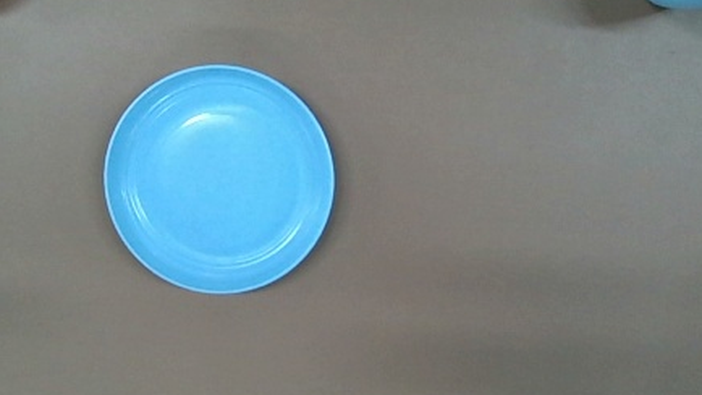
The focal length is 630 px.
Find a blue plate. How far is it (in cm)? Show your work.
Position in the image: (220, 164)
Edges: (105, 178), (334, 178)
Size in pixels = 334 - 105 = 229 px
Physical size ≈ 19.9 cm
Distance = focal length * physical size / size in pixels = 630 * 19.9 / 229 = 54.7 cm
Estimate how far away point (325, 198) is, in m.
0.546
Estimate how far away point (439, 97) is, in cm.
54.7
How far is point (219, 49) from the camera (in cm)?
54.5
